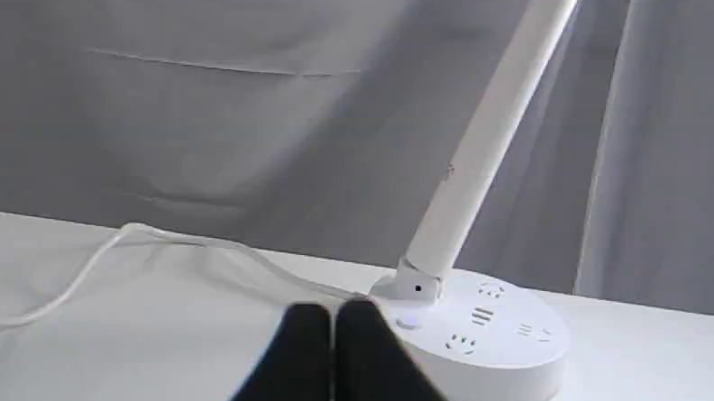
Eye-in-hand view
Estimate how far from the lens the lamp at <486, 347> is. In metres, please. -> Roughly 0.573m.
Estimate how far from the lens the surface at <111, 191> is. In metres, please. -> Roughly 1.564m.
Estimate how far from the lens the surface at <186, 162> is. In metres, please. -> Roughly 1.538m.
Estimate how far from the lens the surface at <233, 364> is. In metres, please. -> Roughly 0.558m.
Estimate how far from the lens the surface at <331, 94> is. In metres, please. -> Roughly 1.491m.
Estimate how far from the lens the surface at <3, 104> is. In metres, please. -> Roughly 1.529m.
